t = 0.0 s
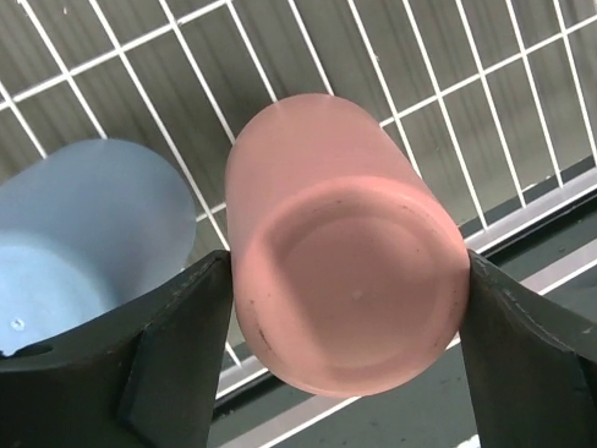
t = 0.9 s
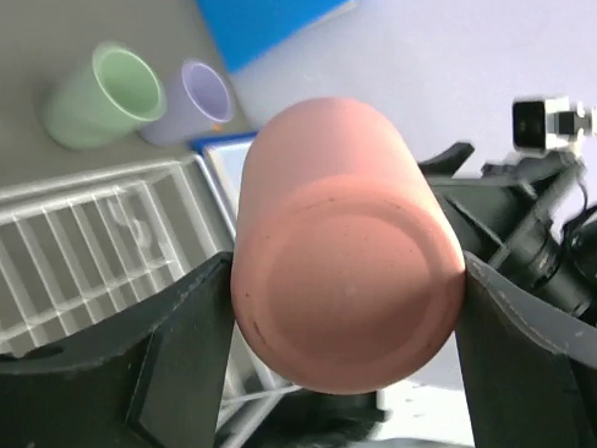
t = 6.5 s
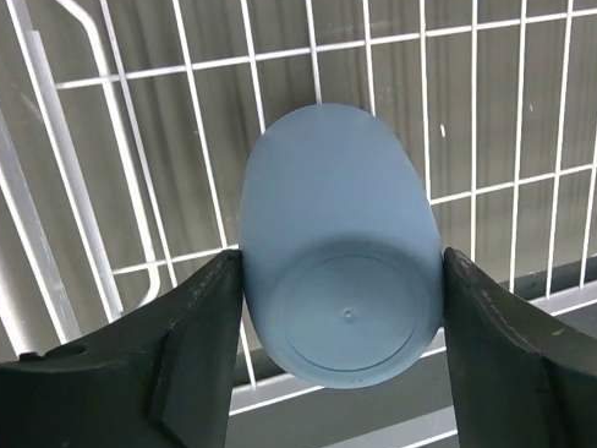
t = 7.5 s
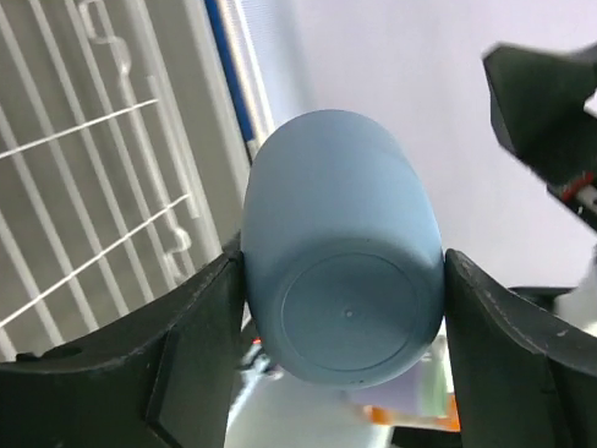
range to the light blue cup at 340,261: 120mm
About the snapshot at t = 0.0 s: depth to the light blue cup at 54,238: 134mm
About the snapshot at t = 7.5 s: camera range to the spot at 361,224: 119mm
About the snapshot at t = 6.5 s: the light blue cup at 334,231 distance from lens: 121mm
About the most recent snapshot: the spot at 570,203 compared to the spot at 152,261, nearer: The spot at 570,203
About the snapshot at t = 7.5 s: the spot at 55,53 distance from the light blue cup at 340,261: 338mm
